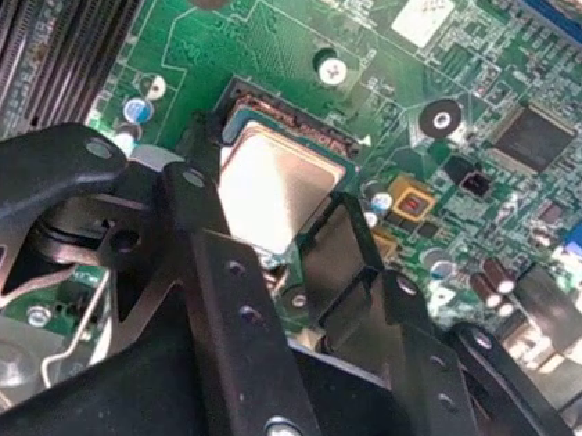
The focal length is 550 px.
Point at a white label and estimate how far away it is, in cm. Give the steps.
Location: (428, 7)
Edge pixels: (406, 4), (440, 27)
Span in the image = sqrt((440 - 406)^2 + (27 - 4)^2) = 41 px
Real span ≈ 1.1 cm
Distance = focal length * real span / span in the image = 550 * 1.1 / 41 = 14.8 cm
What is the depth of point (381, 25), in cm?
14.0
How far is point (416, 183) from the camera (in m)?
0.163
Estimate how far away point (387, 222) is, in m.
0.173
